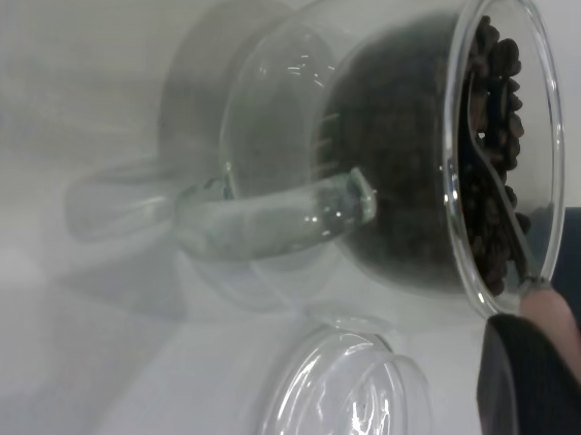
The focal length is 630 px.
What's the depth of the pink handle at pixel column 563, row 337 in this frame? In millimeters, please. Approx. 111 millimeters
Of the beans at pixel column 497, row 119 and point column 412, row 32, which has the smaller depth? Point column 412, row 32
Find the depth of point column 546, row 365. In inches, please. Approx. 4 inches
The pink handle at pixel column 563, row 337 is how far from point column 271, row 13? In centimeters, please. Approx. 15 centimeters
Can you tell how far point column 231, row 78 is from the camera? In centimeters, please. Approx. 20 centimeters
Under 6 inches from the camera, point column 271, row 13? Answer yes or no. No
